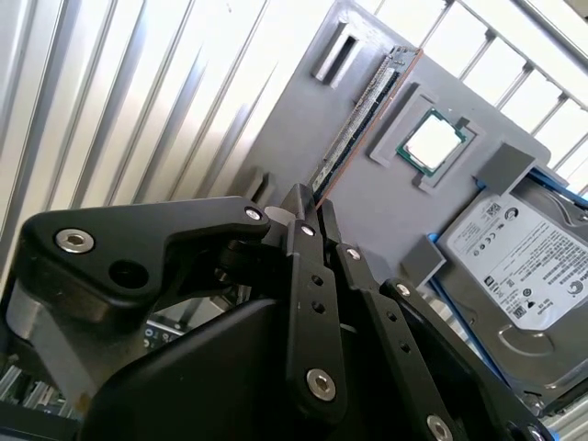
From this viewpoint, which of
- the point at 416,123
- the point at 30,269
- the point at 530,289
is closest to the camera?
the point at 30,269

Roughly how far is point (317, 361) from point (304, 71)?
0.21 metres

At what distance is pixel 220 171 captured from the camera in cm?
27.3

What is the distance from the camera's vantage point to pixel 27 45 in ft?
0.75

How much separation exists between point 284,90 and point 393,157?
0.10 metres

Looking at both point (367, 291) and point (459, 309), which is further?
point (459, 309)

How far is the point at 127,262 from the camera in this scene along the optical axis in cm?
6.8

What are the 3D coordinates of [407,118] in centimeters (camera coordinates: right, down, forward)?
(7.9, -7.0, 25.0)

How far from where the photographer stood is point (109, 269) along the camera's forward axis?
6.5cm

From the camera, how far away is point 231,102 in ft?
0.82

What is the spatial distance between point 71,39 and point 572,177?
1.274 feet

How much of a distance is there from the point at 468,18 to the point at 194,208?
0.787ft

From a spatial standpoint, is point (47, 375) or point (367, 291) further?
point (367, 291)

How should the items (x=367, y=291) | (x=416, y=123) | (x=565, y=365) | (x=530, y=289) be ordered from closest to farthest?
(x=367, y=291) < (x=565, y=365) < (x=530, y=289) < (x=416, y=123)

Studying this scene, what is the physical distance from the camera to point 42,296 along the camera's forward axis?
0.06 m

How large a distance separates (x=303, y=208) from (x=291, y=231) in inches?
0.92

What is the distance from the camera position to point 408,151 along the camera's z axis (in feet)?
0.85

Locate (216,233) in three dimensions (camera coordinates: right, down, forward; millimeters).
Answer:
(-20, 4, 93)

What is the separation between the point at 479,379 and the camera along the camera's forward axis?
3.40 inches

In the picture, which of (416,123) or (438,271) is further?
(438,271)

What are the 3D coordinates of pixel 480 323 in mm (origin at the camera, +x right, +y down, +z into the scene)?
(123, 68, 237)

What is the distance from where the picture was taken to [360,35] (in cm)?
23.2

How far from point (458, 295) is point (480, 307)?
0.02 metres
